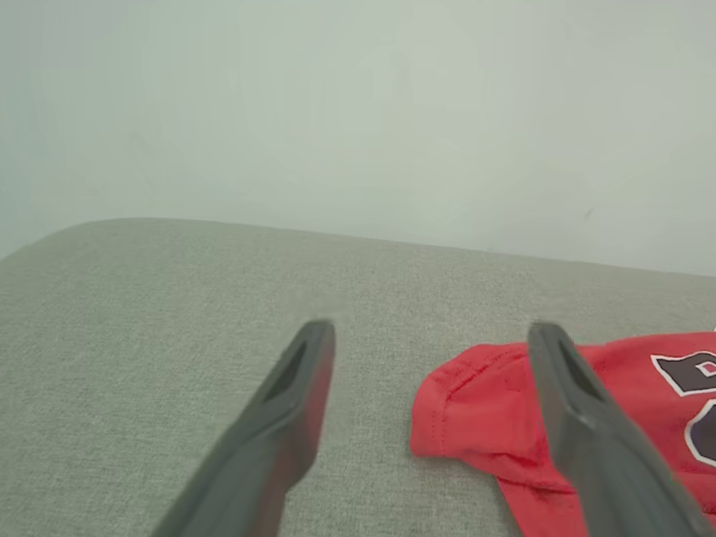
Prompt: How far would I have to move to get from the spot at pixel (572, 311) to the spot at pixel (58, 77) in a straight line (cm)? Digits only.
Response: 63.9

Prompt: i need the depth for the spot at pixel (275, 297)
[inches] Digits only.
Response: 13.9

